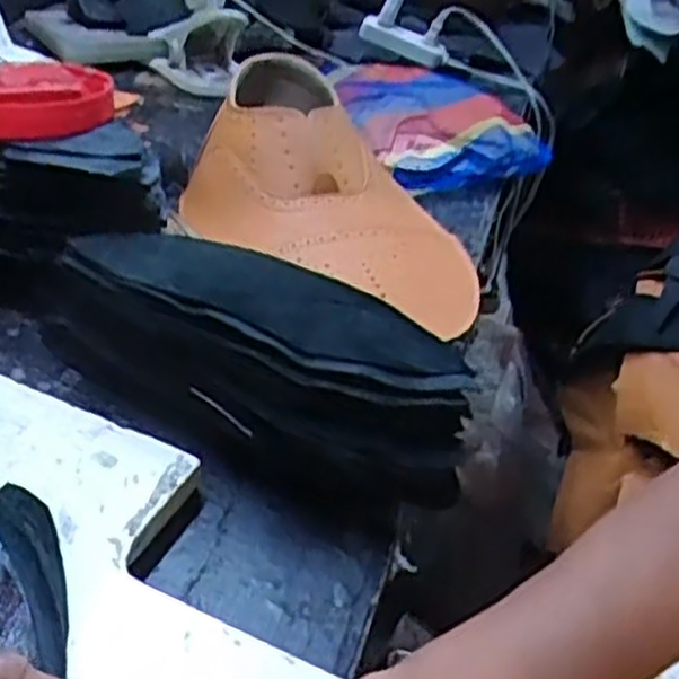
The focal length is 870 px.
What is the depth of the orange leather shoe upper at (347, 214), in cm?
64.4
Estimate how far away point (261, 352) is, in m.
0.420
